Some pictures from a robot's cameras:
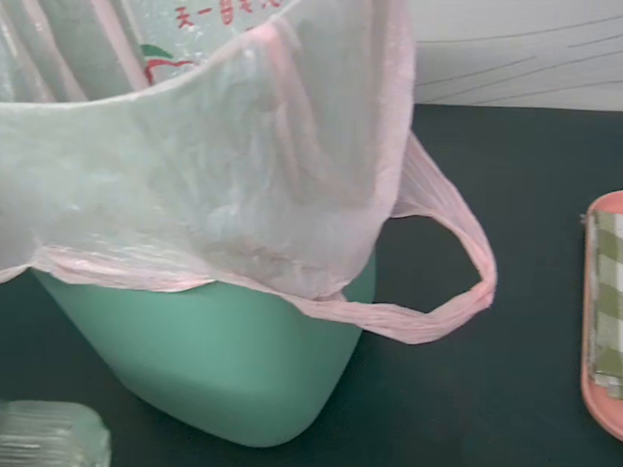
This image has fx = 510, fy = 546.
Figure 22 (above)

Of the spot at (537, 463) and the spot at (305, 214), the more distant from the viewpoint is the spot at (537, 463).
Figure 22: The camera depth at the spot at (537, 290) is 42.4cm.
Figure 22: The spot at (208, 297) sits 24.0cm from the camera.
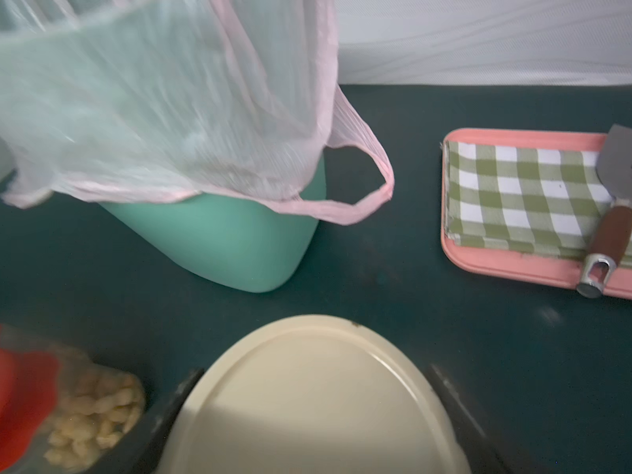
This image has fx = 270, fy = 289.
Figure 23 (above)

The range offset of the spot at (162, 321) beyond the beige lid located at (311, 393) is 22.8cm.
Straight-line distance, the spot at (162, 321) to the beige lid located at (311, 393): 29.6cm.
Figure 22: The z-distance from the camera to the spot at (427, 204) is 34.4cm.
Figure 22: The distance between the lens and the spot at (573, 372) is 36.9cm.
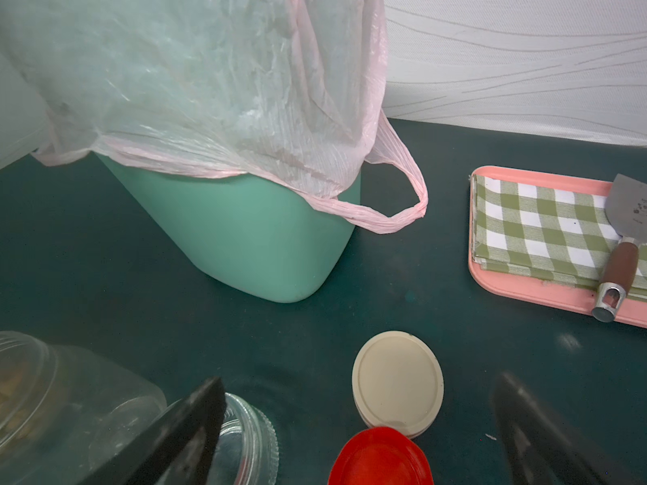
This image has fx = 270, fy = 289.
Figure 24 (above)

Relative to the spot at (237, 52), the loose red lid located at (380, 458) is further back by 7.4cm.
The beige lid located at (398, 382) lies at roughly 23.6cm from the camera.
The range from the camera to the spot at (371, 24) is 19.7cm.
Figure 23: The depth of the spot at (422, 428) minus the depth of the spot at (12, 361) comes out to -8.6cm.
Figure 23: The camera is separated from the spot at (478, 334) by 26.5cm.
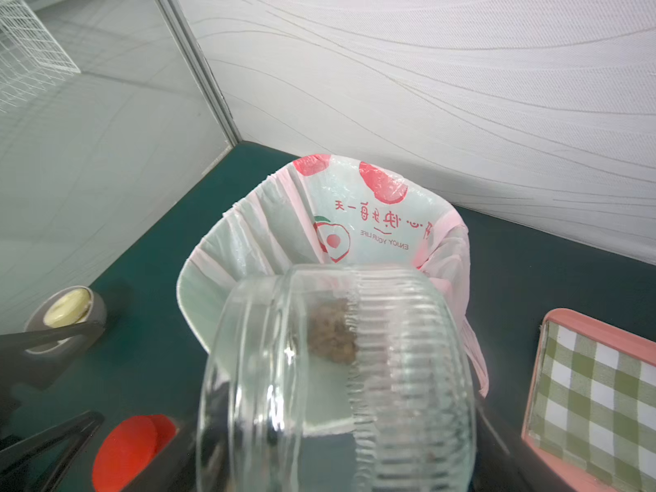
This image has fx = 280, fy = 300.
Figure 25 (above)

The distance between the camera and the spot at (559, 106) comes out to 36.7cm.
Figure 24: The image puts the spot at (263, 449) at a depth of 21.1cm.
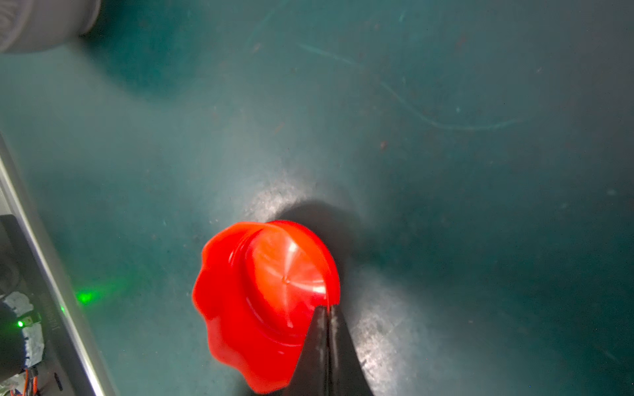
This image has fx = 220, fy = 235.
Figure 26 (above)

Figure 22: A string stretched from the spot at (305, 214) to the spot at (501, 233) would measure 29.4cm.
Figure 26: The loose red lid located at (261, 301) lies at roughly 12.9cm from the camera.
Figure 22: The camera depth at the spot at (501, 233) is 47.3cm.
